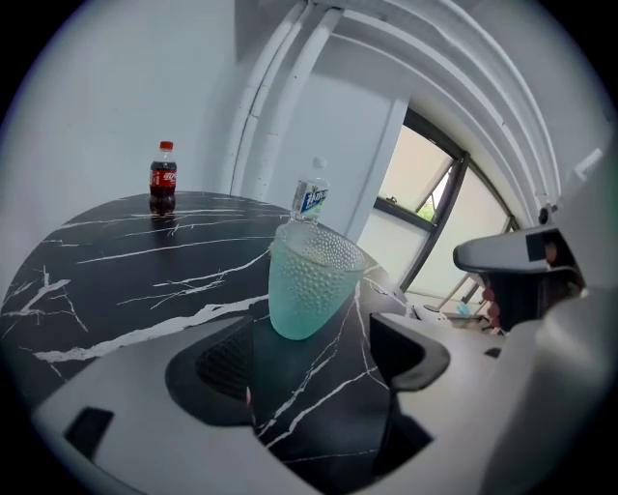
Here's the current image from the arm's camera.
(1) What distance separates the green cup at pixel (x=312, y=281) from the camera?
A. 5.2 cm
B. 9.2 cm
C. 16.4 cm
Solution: B.
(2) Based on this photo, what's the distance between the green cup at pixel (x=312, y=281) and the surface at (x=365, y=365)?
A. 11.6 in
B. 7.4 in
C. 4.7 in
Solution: C.
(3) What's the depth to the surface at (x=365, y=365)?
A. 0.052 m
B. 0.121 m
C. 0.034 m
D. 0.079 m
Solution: B.
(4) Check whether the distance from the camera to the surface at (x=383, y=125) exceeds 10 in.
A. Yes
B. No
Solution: A.
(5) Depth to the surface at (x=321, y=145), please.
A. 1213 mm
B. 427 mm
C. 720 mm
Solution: C.
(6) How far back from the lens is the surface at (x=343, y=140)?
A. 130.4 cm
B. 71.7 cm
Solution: B.
